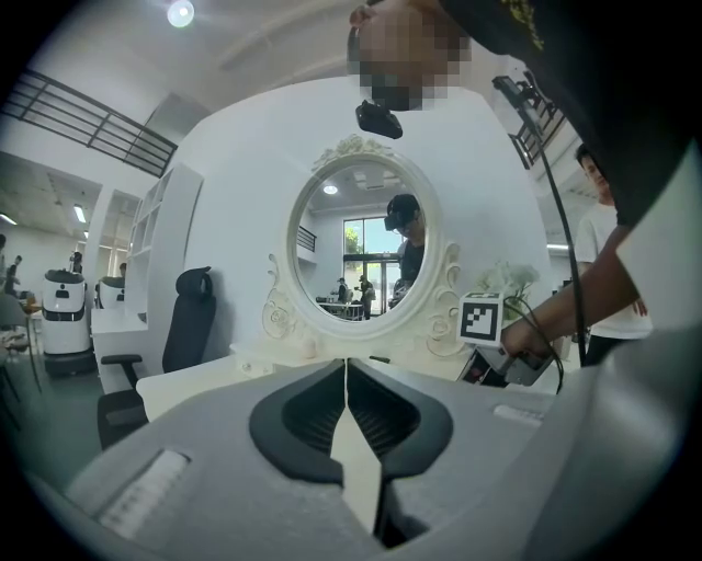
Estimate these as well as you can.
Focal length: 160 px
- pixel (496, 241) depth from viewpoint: 409mm.
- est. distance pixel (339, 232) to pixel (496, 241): 523mm.
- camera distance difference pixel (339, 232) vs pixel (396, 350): 141mm.
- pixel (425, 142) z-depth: 497mm.
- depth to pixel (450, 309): 403mm.
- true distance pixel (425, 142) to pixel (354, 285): 612mm.
